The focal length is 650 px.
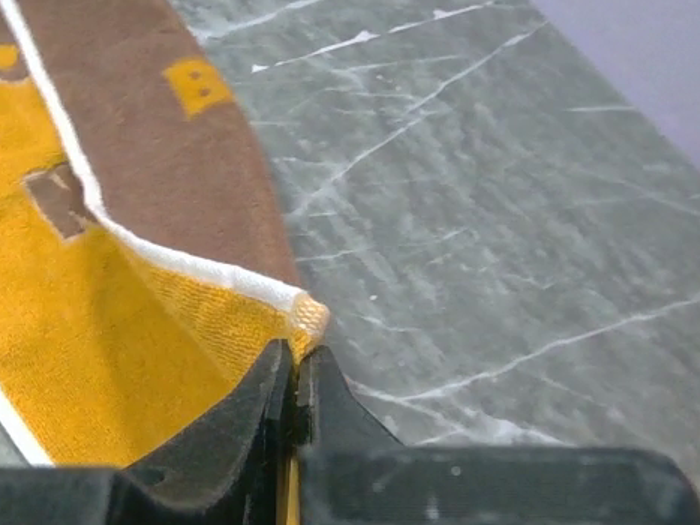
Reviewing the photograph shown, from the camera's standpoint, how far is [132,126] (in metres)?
0.30

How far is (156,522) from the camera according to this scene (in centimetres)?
3.9

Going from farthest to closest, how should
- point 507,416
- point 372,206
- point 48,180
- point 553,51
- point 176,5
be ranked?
1. point 553,51
2. point 176,5
3. point 372,206
4. point 507,416
5. point 48,180

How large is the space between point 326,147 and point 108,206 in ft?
0.41

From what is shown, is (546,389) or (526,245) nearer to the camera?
(546,389)

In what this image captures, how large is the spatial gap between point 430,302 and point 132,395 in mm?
148

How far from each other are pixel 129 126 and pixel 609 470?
0.968 feet

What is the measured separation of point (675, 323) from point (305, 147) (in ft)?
0.75

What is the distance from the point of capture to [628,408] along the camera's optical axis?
32.6 centimetres

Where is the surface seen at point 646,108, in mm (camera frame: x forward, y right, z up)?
(472, 211, 109)

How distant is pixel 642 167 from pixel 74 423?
1.243 feet

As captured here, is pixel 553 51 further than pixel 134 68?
Yes

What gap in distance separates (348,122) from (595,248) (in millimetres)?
160

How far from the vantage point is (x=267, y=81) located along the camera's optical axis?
1.191 feet

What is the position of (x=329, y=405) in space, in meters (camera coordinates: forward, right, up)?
(0.100, -0.003, -0.022)

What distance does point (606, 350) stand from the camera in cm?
34.1

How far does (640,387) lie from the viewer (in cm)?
33.6

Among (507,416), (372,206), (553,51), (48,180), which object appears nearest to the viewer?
(48,180)

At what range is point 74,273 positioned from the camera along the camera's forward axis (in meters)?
0.26

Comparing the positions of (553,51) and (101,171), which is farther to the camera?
(553,51)

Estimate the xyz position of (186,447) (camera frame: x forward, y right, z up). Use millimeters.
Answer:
(84, -21, -24)

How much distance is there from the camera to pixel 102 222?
269 millimetres

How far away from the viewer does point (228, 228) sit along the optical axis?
0.897 feet
